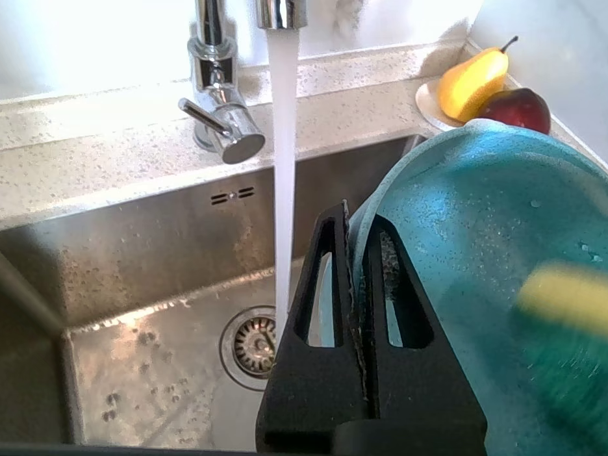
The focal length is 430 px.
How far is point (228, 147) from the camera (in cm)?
39.4
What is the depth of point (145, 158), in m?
0.458
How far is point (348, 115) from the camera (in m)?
0.546
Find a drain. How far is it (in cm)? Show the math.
Location: (246, 342)
Edge pixels: (247, 308), (247, 388)
Span in pixels = 388 − 308 = 80 px
Actual span ≈ 10.8 cm
Depth = focal length × actual span ÷ span in pixels = 430 × 10.8 ÷ 80 = 58.0 cm
